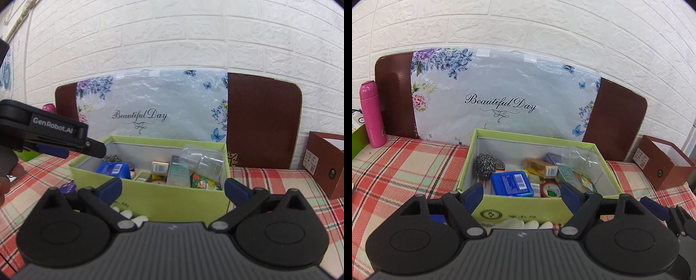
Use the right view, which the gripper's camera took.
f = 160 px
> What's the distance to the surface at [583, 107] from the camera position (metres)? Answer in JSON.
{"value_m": 0.383}
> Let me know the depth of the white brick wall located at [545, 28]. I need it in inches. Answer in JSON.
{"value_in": 11.6}
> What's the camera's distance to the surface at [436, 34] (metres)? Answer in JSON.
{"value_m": 0.279}
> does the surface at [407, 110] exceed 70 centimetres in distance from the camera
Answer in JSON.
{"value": false}
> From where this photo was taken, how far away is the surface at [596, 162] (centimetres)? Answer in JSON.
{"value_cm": 33.7}
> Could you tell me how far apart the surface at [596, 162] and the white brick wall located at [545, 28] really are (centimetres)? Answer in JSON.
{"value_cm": 33.2}
